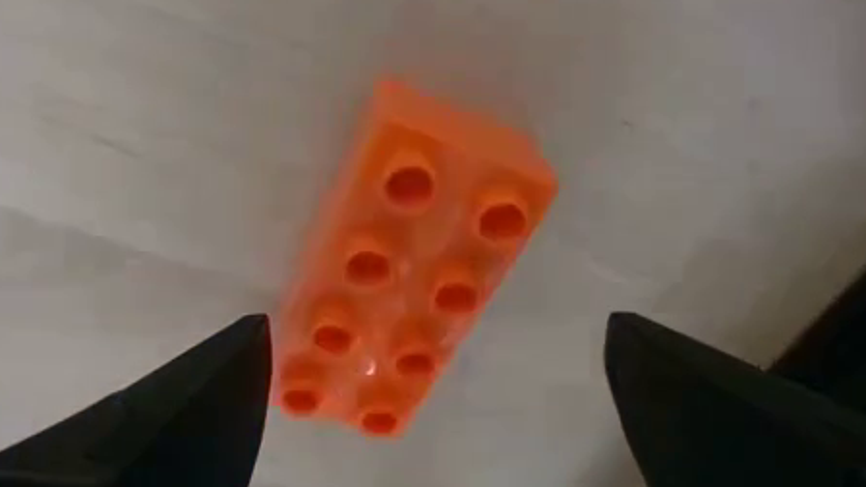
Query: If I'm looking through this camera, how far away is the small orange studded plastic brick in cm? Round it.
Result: 11 cm
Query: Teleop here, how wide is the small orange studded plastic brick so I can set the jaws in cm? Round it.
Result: 3 cm
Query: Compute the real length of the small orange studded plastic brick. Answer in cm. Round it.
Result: 7 cm
